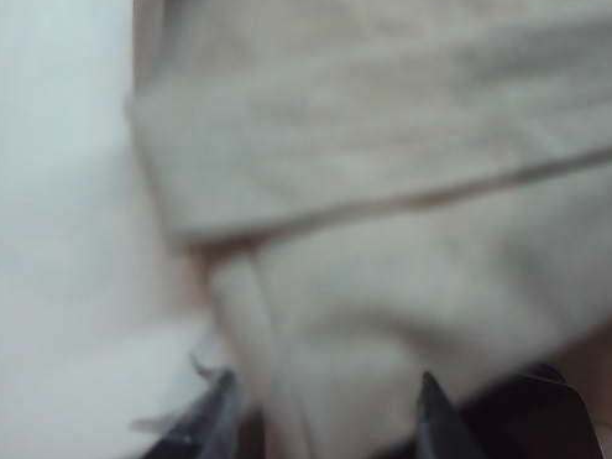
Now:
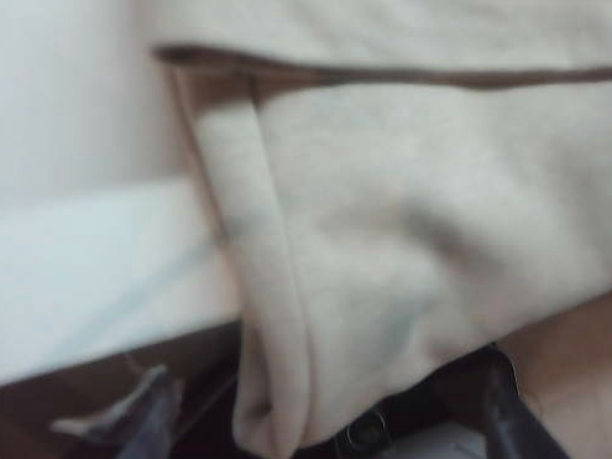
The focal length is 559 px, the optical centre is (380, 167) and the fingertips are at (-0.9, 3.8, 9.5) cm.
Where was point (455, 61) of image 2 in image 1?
[398, 192]
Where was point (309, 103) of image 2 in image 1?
[290, 245]
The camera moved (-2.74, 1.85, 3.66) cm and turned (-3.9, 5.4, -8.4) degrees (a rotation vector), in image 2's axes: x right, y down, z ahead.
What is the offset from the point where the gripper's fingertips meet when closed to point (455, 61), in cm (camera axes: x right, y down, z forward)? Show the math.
Same point in image 1: (398, 192)
Lens distortion: small
With the camera's turn undone = (398, 192) rotated by (3.9, -5.4, 8.4) degrees = (344, 153)
Parallax in x = 344 − 455 = -111 px
Pixels from centre = 344 − 380 = -36 px
Depth = (focal length × move right − pixels from centre × move ahead) ÷ parallax = (559 × (-2.74) − (-36) × 3.66) ÷ (-111) = (-1531.66 − (-131.76)) ÷ (-111) = -1399.9 ÷ (-111) = 12.6 cm
Right of the camera = (x − centre x) × depth ÷ focal length = (455 − 380) × 12.6 ÷ 559 = 1.7 cm
Down from the camera = (y − centre y) × depth ÷ focal length = (61 − 167) × 12.6 ÷ 559 = -2.4 cm
From the fingertips = (right, down, depth) − fingertips = (1.7, -2.4, 12.6) − (-0.9, 3.8, 9.5) = (2.6, -6.2, 3.1) cm
Would the fingertips close on that exact spot? no
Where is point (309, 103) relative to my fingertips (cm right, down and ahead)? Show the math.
Same point in image 1: (290, 245)
Lens distortion: small
With the camera's turn undone = (290, 245) rotated by (3.9, -5.4, 8.4) degrees = (228, 190)
Parallax in y = 190 − 103 = 87 px
Pixels from centre = 190 − 167 = 23 px
Depth = (focal length × move down − pixels from centre × move ahead) ÷ parallax = (559 × 1.85 − 23 × 3.66) ÷ 87 = (1034.15 − 84.18) ÷ 87 = 949.97 ÷ 87 = 10.9 cm
Right of the camera = (x − centre x) × depth ÷ focal length = (309 − 380) × 10.9 ÷ 559 = -1.4 cm
Down from the camera = (y − centre y) × depth ÷ focal length = (103 − 167) × 10.9 ÷ 559 = -1.2 cm
From the fingertips = (right, down, depth) − fingertips = (-1.4, -1.2, 10.9) − (-0.9, 3.8, 9.5) = (-0.5, -5.0, 1.4) cm
Would the fingertips close on that exact spot? no
